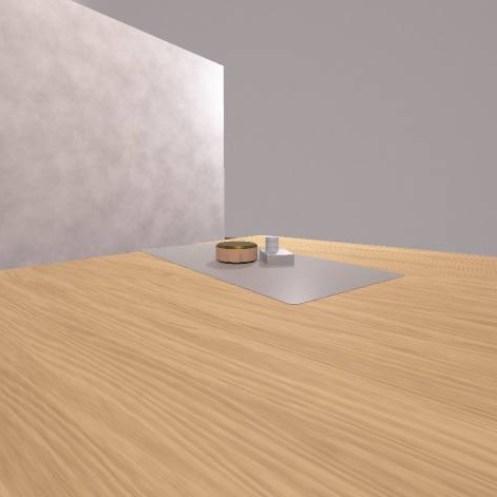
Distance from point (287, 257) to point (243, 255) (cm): 9
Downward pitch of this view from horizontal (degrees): 9
